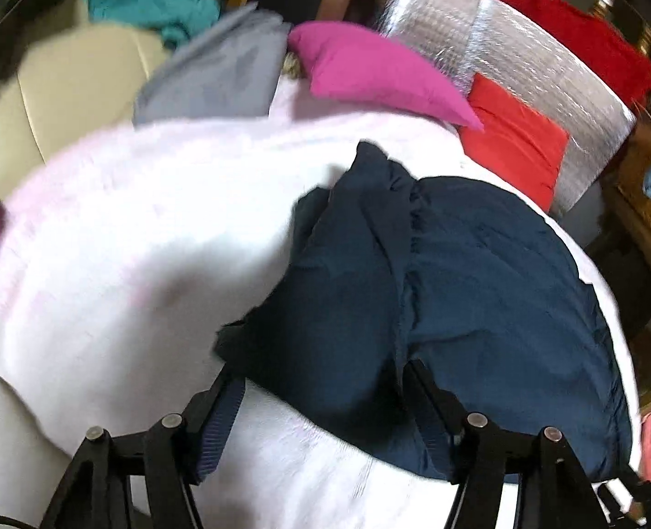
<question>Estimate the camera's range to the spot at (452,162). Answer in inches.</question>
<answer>Roughly 20.7 in.</answer>
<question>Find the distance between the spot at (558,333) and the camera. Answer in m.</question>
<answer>0.176 m.</answer>
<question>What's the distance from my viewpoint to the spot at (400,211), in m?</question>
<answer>0.212 m from the camera.</answer>
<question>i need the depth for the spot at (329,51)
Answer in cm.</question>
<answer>Somewhere near 39.1 cm.</answer>
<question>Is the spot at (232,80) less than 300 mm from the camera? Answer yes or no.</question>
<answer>No.</answer>
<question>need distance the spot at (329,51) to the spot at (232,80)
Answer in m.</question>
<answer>0.183 m</answer>
